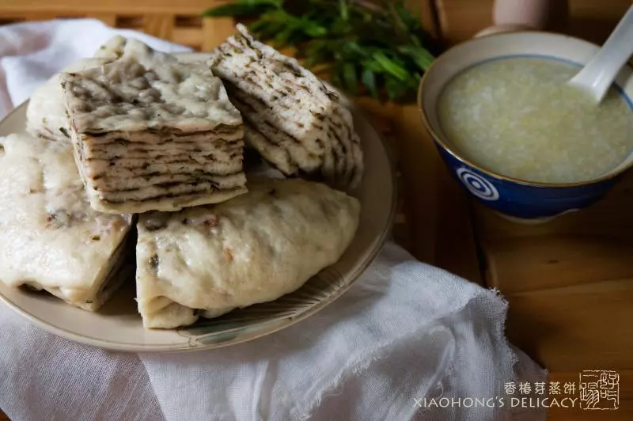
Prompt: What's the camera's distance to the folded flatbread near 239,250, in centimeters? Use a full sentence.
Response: From where the picture was taken, the folded flatbread near 239,250 is about 48.8 cm away.

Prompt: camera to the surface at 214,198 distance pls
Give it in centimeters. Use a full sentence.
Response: The range from the camera to the surface at 214,198 is 49.8 cm.

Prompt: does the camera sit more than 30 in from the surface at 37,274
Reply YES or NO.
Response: NO.

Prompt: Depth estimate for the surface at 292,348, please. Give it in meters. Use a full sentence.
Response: From the viewpoint of this photo, the surface at 292,348 is 0.505 m away.

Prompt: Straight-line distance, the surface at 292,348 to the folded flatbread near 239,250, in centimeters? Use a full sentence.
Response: Going straight from the surface at 292,348 to the folded flatbread near 239,250 covers 6.0 cm.

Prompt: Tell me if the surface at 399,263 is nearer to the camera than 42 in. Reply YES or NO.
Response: YES.

